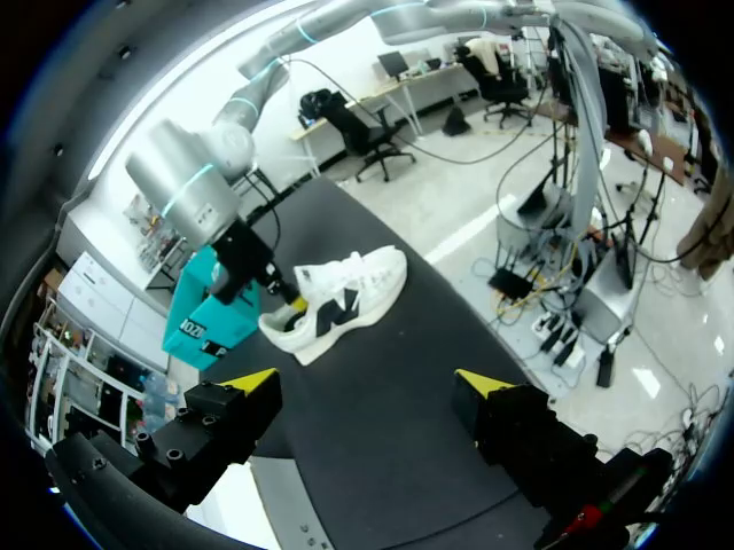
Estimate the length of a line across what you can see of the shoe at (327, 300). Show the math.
Actual span ≈ 27.9 cm
Edge pixels: (268, 337), (403, 253)
Apparent span = √((403 − 268)² + (337 − 253)²) = 159 px
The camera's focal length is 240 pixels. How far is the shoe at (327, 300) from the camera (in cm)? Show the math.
Distance from the camera = focal length × actual span / apparent span = 240 × 27.9 / 159 = 42.1 cm
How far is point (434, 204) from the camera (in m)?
1.75
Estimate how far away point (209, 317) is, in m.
0.48
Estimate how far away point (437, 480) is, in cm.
23.3
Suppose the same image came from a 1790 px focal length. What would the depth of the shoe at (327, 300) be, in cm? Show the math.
Distance from the camera = focal length × actual span / apparent span = 1790 × 27.9 / 159 = 314.1 cm
